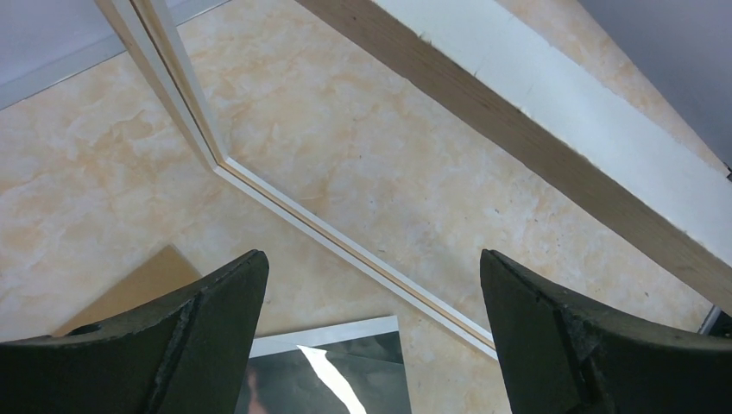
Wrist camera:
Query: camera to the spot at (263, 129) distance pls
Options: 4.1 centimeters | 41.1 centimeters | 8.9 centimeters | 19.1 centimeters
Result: 41.1 centimeters
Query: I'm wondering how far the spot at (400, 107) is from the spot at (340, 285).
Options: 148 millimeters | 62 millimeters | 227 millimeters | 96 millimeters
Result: 227 millimeters
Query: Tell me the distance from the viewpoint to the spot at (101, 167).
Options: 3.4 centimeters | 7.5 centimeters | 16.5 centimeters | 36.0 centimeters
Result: 36.0 centimeters
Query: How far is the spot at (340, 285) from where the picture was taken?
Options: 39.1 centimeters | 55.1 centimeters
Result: 39.1 centimeters
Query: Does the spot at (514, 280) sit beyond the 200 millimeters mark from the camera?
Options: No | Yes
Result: No
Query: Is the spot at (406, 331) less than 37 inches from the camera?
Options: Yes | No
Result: Yes
